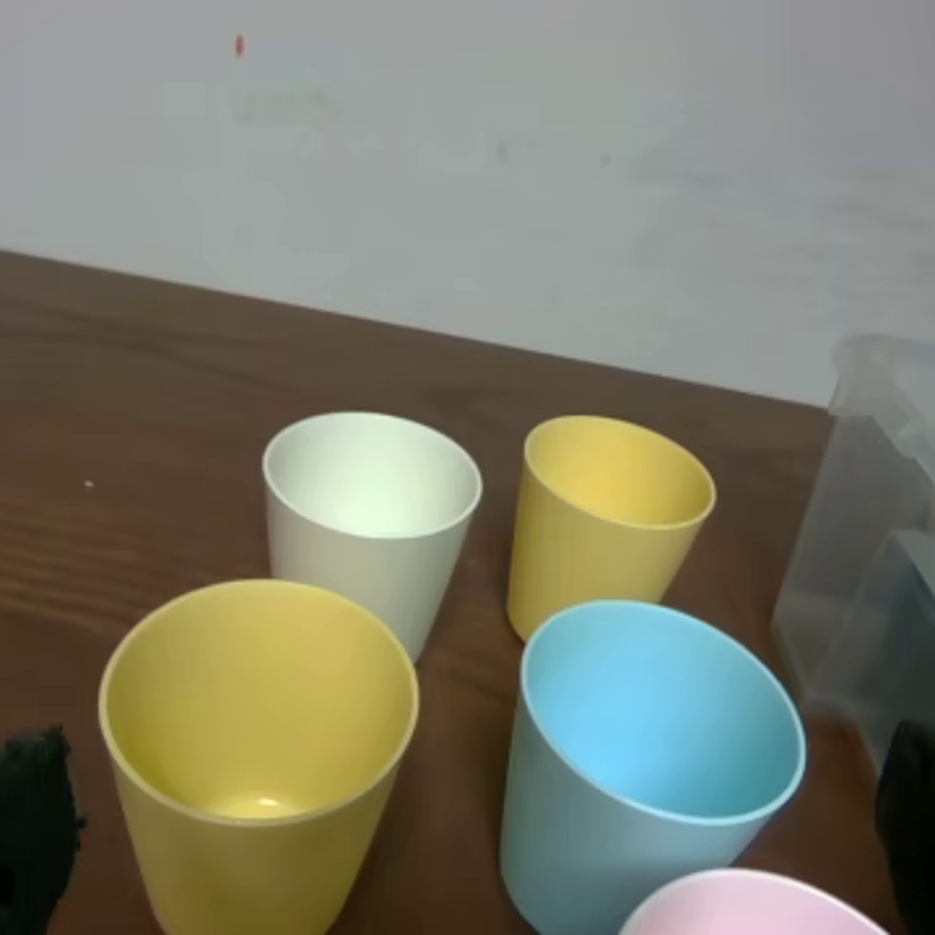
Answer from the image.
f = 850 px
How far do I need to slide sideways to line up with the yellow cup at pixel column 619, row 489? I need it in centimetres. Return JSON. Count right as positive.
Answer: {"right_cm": 6.8}
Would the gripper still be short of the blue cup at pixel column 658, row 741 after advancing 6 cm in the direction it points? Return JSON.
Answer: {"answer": true}
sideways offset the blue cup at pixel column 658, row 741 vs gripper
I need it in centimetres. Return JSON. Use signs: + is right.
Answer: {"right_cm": 6.4}
